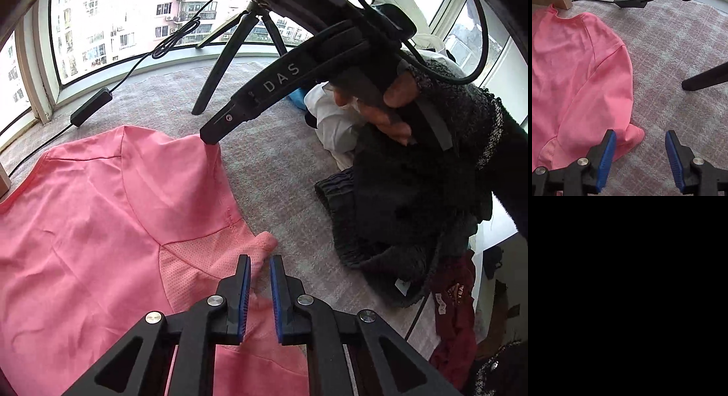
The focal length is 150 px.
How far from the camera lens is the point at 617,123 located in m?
0.15

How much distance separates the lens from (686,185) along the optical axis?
0.06m

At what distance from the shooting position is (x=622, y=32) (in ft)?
0.66

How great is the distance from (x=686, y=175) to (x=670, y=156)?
2.8cm

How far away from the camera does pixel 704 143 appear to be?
0.13 metres

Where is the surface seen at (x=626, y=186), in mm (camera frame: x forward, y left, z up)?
(144, 5, -99)

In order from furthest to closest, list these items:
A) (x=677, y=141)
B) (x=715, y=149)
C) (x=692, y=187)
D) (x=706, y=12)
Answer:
(x=706, y=12)
(x=715, y=149)
(x=677, y=141)
(x=692, y=187)

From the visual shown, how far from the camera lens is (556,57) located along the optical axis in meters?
0.22

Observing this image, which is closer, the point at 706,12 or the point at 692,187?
the point at 692,187

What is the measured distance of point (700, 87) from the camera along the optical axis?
0.443 feet

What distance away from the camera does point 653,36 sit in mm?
183

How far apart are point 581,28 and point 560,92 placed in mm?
113

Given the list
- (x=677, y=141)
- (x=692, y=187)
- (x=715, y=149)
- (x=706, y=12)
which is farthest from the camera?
(x=706, y=12)

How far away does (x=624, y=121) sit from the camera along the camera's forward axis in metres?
0.15

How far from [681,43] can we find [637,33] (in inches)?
2.51

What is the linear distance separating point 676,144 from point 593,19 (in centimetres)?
21.6

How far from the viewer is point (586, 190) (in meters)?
0.06

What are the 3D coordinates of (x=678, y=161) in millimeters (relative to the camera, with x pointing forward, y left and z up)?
(78, -28, -37)

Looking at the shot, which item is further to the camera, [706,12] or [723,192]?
[706,12]

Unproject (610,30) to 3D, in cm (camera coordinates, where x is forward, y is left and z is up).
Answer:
(19.6, 3.0, 9.6)

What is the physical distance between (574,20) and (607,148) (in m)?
0.23

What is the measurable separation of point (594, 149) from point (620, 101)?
0.08 m
